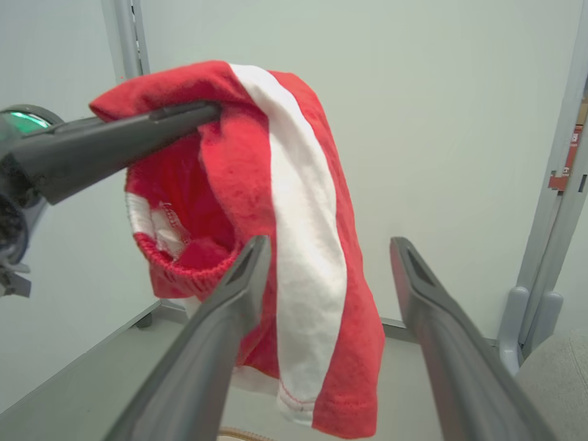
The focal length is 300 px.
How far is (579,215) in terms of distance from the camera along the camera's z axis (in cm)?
53.8

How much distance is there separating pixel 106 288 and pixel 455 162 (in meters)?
0.86

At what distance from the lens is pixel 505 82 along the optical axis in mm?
525

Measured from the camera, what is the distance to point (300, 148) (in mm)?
138

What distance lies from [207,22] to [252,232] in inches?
30.30

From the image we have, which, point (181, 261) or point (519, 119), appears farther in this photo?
point (519, 119)

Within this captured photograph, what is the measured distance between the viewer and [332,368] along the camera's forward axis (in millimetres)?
143

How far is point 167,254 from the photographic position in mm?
151

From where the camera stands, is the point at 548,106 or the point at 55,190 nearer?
the point at 55,190

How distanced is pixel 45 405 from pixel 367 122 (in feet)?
3.17

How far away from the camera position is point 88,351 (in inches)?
28.96

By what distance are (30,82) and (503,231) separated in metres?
0.97

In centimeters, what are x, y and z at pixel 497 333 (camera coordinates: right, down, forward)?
(49.0, 27.4, 68.0)

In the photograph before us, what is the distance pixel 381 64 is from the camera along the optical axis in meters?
0.60

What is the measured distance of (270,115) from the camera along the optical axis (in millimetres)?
140

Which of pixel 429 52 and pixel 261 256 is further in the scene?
pixel 429 52

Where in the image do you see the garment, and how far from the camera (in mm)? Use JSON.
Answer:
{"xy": [301, 184], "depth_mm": 139}

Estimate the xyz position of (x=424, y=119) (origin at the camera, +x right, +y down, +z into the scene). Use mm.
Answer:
(270, -210, 600)
